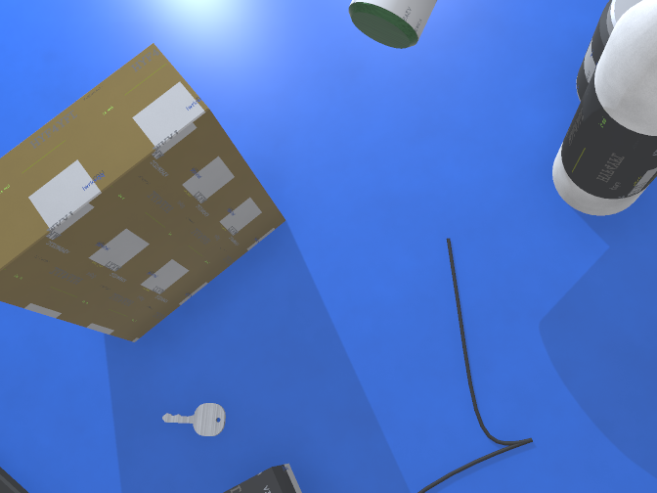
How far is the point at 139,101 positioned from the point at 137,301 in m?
0.181

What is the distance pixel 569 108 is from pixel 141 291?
0.399m

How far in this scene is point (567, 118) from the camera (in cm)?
55.5

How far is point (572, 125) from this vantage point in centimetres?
46.6

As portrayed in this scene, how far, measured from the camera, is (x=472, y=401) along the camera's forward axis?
498mm

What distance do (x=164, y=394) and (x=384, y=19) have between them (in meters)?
0.351

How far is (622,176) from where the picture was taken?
0.447 m

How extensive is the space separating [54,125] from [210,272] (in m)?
0.198

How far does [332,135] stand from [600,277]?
0.266 meters

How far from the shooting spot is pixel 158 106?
0.381 m

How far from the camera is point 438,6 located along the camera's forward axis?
1.996 feet

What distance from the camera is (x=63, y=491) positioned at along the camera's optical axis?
53.3 cm

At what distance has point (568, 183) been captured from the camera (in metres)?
0.507

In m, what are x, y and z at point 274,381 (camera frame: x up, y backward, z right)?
(-0.113, -0.530, -0.045)

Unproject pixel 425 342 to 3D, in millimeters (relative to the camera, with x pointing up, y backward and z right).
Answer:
(-80, -520, 81)

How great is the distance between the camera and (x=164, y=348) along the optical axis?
554 mm

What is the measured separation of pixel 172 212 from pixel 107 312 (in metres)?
0.107

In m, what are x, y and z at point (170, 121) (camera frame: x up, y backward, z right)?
(0.074, -0.376, -0.093)
